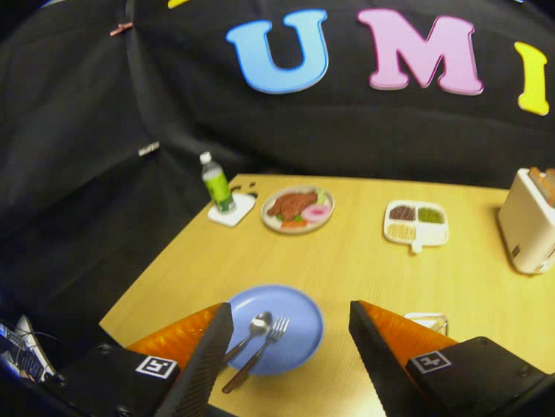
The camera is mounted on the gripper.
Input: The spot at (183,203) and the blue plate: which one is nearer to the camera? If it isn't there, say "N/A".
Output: the blue plate
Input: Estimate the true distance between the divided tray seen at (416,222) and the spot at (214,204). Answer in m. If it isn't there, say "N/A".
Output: 0.627 m
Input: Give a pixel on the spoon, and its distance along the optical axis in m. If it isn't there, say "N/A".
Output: (259,325), 0.385 m
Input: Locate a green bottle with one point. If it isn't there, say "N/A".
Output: (217,183)
